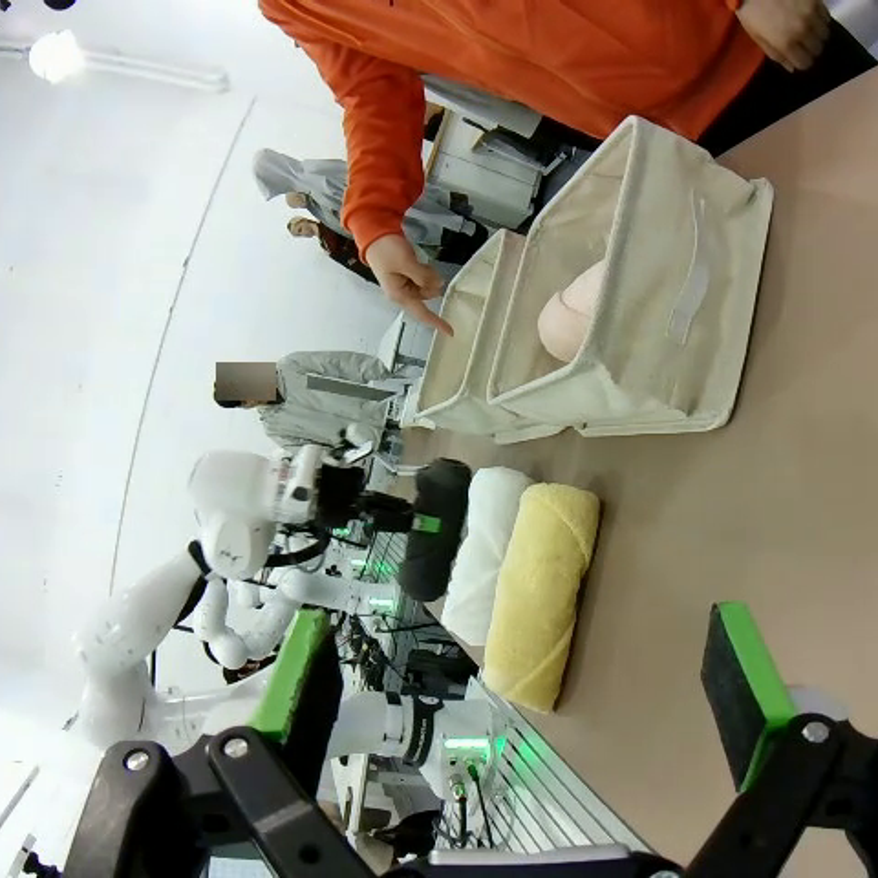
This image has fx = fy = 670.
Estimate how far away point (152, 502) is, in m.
4.162
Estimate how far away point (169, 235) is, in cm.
428.2
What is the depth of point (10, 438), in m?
3.769
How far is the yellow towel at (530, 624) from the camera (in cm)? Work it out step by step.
True size ≈ 21.1 cm
Opposite edges: (513, 700), (564, 485)
Size in pixels = √((564 − 513)² + (700 − 485)²) = 221 px
Depth = focal length × true size / size in pixels = 670 × 21.1 / 221 = 64.0 cm
